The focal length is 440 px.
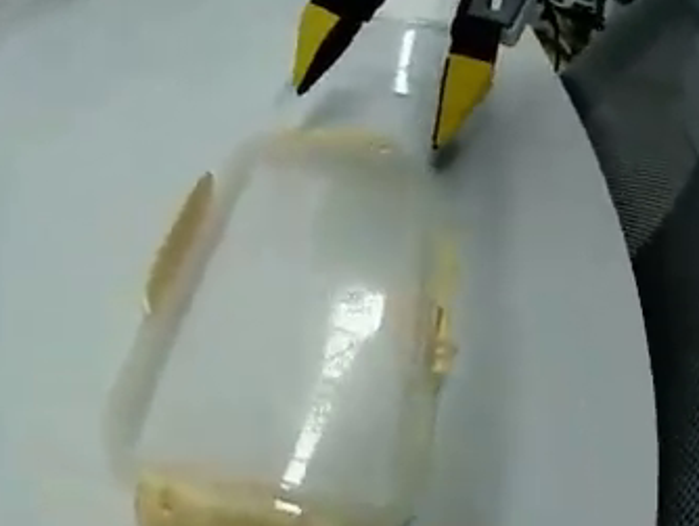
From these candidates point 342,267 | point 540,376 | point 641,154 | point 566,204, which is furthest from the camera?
point 641,154

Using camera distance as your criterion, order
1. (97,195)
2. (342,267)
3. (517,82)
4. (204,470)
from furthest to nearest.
1. (517,82)
2. (97,195)
3. (342,267)
4. (204,470)

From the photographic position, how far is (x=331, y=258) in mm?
189

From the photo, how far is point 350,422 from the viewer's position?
0.144 m

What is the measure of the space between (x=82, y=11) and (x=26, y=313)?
529 millimetres

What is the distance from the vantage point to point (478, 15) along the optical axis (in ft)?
0.609

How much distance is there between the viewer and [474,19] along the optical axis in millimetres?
187

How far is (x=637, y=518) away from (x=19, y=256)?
12.02 inches

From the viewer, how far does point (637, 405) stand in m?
0.158

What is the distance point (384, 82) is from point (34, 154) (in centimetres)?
24.5

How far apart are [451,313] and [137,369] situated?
125mm

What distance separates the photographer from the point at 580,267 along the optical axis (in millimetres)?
204

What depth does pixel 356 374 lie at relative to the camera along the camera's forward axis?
0.156m

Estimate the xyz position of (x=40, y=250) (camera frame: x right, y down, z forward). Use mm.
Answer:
(-152, -13, 184)

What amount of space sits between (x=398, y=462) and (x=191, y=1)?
52.7 cm

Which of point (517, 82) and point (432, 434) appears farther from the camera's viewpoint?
point (517, 82)

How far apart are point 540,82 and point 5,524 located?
46.4 cm

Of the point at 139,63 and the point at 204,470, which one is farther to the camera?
the point at 139,63

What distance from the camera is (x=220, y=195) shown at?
0.690 feet

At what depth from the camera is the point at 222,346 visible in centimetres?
15.8

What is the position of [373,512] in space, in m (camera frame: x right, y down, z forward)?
(0.009, 0.078, 0.125)

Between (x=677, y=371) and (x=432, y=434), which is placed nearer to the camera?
(x=432, y=434)

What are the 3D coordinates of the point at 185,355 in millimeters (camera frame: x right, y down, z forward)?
(-61, 33, 154)
